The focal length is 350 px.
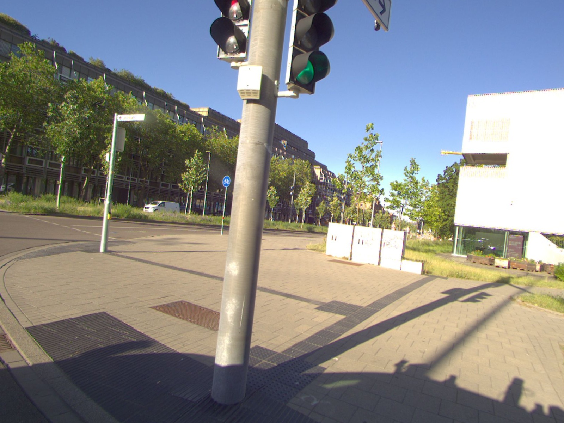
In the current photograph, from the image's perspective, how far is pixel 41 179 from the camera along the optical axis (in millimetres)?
52659

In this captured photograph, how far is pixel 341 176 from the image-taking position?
2220 cm

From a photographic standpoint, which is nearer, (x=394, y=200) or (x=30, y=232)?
(x=30, y=232)

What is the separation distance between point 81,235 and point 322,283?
9456 mm

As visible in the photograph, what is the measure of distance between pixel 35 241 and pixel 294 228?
3369 centimetres

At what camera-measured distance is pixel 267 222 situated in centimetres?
284

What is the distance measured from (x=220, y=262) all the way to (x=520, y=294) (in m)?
8.89

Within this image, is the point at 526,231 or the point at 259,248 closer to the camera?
the point at 259,248

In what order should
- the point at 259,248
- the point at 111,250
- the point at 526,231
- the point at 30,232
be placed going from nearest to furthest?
the point at 259,248
the point at 111,250
the point at 30,232
the point at 526,231

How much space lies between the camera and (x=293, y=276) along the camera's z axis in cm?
873

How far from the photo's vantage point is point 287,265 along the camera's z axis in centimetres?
1073

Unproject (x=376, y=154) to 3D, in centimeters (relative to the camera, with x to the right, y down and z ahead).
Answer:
(562, -321, 2039)

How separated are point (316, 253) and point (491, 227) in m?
20.3

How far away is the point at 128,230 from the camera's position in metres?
17.0

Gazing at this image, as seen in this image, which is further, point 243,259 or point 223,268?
point 243,259

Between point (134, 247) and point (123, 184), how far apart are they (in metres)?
56.1

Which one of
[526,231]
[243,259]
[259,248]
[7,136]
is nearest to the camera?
[259,248]

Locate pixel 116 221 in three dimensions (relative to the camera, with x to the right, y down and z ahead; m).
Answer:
(-9.60, 0.55, 20.80)

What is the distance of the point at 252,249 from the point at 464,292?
8.33 meters

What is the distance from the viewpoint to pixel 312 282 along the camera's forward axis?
8.21m

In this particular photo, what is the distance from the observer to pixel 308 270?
9.95 meters

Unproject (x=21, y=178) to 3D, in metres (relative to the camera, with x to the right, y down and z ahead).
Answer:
(-38.85, -4.76, 54.46)

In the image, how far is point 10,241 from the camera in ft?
31.5
